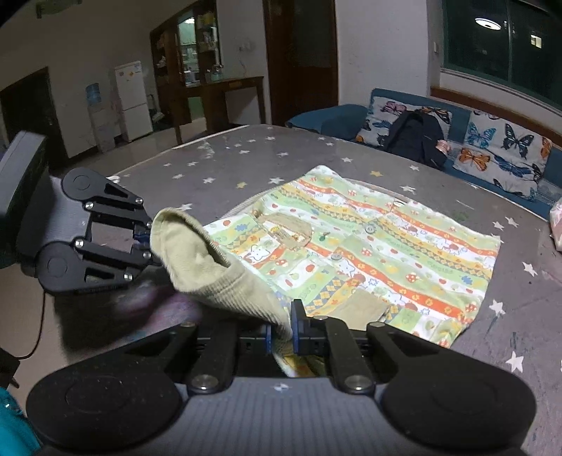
Pick the farther one: the grey star-printed table cover at (245,161) or the small shirt at (369,245). -> the grey star-printed table cover
Pick the farther one: point (138,117) or point (176,125). -> point (138,117)
Pick the farther one: point (232,74) or point (384,447). -> point (232,74)
Pick the farther one: point (95,151) or point (107,161). -> point (95,151)
Depth to point (468,125), please. -> 1.23 m
